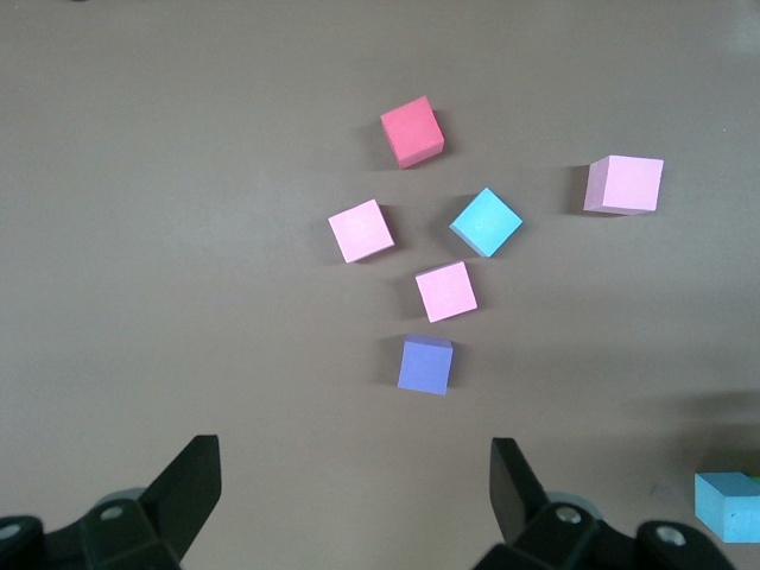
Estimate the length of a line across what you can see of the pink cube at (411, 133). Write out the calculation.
Real span ≈ 6.0 cm
Edges: (390, 142), (436, 123)
Span in pixels = sqrt((436 - 390)^2 + (142 - 123)^2) = 50 px
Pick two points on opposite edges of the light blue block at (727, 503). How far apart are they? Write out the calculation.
Real span ≈ 8.4 cm
Edges: (727, 473), (727, 542)
Span in pixels = 542 - 473 = 69 px
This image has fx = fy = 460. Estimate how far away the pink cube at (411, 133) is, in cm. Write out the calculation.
Depth = focal length * real span / span in pixels = 460 * 6.0 / 50 = 55.2 cm
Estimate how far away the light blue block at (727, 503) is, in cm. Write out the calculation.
Depth = focal length * real span / span in pixels = 460 * 8.4 / 69 = 56.0 cm
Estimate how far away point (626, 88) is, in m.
0.589
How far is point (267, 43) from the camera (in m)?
0.617
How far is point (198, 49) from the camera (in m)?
0.624
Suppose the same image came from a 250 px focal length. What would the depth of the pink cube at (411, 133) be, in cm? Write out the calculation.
Depth = focal length * real span / span in pixels = 250 * 6.0 / 50 = 30.0 cm
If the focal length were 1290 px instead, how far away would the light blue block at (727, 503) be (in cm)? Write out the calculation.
Depth = focal length * real span / span in pixels = 1290 * 8.4 / 69 = 157.0 cm
